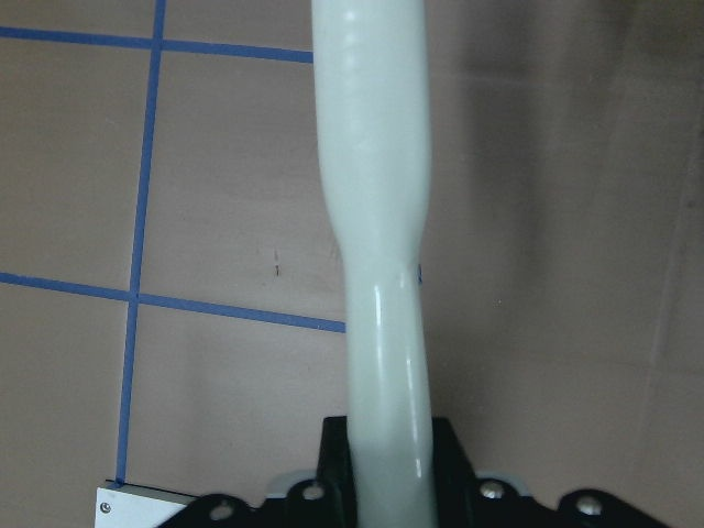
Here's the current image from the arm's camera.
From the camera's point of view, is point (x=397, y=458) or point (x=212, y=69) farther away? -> Point (x=212, y=69)
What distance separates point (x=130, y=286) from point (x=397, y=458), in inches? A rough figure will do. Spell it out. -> Seventeen inches
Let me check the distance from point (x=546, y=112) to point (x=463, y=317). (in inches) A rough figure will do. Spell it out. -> Seven inches
